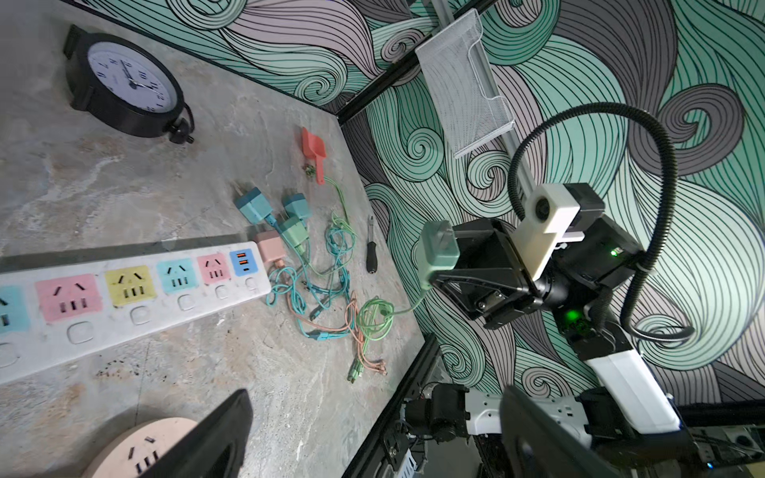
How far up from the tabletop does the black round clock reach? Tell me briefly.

I'd say 4.0 centimeters.

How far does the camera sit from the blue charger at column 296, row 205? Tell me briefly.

About 51.4 centimeters.

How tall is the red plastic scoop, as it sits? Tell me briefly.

It's 3.1 centimeters tall.

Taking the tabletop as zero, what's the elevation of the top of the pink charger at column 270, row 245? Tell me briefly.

Its top is 2.7 centimeters up.

